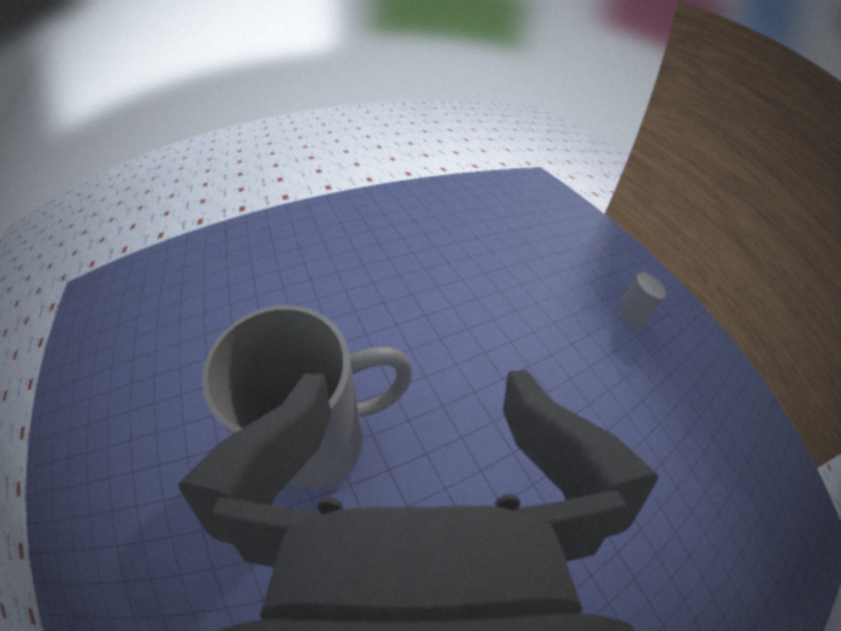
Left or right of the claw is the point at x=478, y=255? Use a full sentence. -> The lateral correction needed for the point at x=478, y=255 is to the right.
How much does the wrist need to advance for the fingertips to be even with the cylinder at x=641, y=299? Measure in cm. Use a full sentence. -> In the gripper's forward direction, the gap from the tips to the cylinder at x=641, y=299 measures 17 centimeters.
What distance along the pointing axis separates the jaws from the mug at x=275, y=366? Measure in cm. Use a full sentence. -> Ignoring sideways offset, the mug at x=275, y=366 is ahead of the fingertips along the gripper's axis by 7 centimeters.
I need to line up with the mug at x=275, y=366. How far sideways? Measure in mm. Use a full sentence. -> To be in line with the mug at x=275, y=366, the fingertips should slide 90 millimeters to the left.
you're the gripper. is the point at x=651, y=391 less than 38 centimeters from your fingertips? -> yes
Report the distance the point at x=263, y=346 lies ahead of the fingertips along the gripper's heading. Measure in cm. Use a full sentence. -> Looking down the gripper's axis, the fingertips are behind the point at x=263, y=346 by 6 centimeters.
